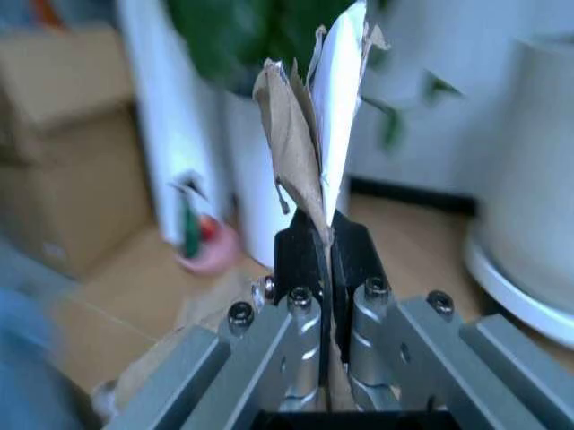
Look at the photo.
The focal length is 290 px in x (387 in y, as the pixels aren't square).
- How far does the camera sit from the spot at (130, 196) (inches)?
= 41.5
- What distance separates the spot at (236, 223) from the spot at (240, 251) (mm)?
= 148
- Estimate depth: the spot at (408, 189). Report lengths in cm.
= 118.0
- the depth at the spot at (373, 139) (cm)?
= 118.9
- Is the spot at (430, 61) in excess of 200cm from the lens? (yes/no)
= No.
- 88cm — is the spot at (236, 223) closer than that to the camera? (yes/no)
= No.
